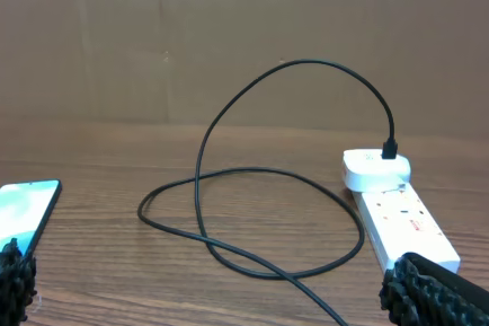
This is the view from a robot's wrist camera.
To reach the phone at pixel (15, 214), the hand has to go left.
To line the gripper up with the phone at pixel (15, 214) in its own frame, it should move 23.0 centimetres left and 17.8 centimetres down.
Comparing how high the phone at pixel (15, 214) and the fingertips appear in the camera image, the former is higher.
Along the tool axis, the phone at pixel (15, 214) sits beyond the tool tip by 26.0 centimetres.
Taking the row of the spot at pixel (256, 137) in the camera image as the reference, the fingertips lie below it.
